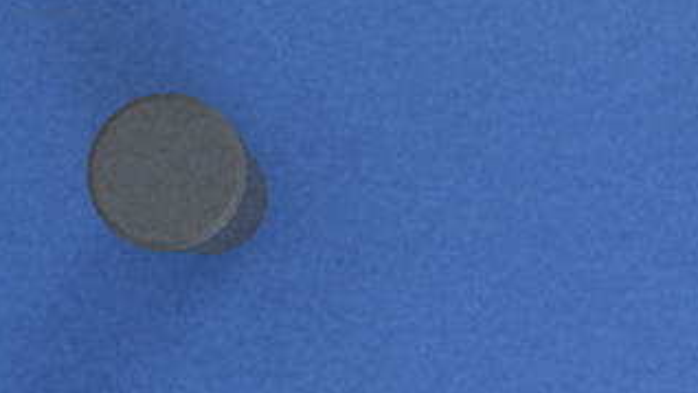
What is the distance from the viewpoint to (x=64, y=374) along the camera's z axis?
0.23 metres

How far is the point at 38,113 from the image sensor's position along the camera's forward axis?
0.755 feet

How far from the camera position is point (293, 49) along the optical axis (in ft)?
0.76

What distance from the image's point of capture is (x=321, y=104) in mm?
232

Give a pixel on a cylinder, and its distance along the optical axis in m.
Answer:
[176, 176], 0.167 m
